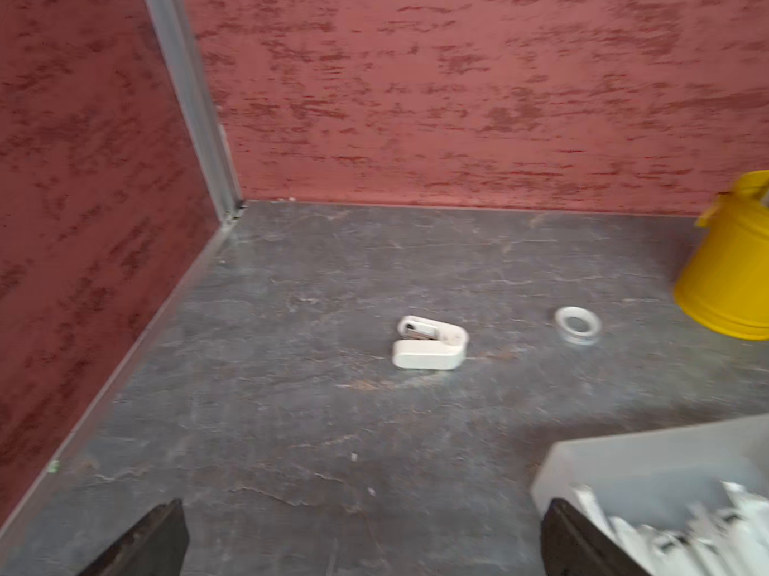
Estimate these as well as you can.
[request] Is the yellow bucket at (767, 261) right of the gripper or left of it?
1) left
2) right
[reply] 2
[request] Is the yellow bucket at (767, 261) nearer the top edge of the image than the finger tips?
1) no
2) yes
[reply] 2
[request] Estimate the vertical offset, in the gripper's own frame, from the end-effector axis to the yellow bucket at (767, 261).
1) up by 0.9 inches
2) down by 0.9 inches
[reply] 2
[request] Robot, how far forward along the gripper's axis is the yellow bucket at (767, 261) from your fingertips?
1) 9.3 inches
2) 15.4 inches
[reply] 1
